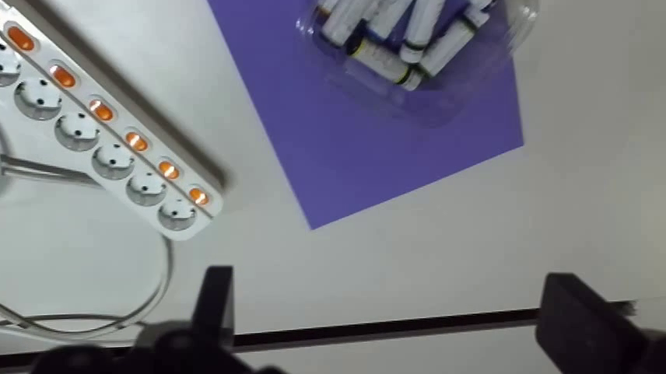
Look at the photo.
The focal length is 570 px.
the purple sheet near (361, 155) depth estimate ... 62.1 cm
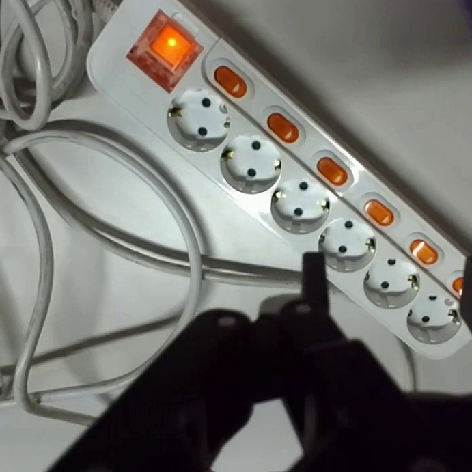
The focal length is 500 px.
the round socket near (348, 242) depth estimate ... 34.8 cm
